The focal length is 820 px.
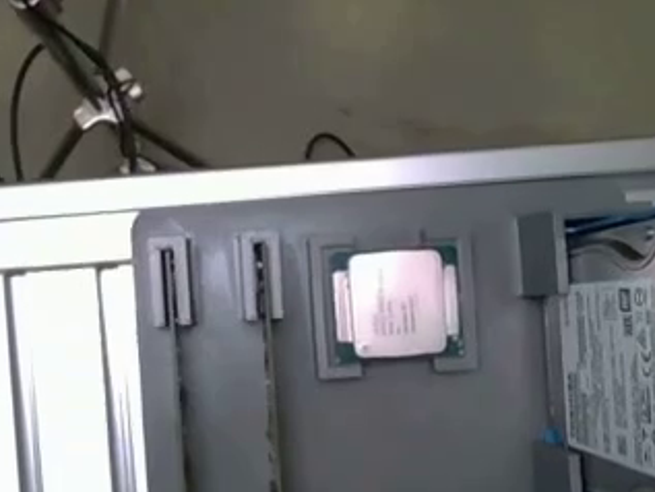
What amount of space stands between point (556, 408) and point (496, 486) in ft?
0.138

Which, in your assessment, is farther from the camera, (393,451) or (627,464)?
(393,451)

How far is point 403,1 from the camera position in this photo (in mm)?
1275

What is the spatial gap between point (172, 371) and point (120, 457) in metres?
0.050

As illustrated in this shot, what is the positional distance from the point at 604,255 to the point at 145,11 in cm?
106.1

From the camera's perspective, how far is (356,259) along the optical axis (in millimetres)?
329

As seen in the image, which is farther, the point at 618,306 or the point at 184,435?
the point at 184,435

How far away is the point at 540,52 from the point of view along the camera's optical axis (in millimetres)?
1290

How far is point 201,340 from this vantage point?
33.0cm

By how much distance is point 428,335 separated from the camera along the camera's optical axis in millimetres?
330

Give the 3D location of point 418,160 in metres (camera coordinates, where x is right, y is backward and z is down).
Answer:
(0.038, -0.357, -0.036)

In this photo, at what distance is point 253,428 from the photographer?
1.079ft

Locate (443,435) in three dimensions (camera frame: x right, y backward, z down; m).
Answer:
(0.048, -0.340, 0.079)

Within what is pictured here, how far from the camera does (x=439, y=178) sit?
0.355 meters

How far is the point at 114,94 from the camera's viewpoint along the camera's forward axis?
806mm

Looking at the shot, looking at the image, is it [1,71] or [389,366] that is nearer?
[389,366]

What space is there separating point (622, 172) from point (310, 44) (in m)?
0.934

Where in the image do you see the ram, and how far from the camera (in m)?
(273, 424), 0.325 m

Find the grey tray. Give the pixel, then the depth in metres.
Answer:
(399, 476), 0.336 metres
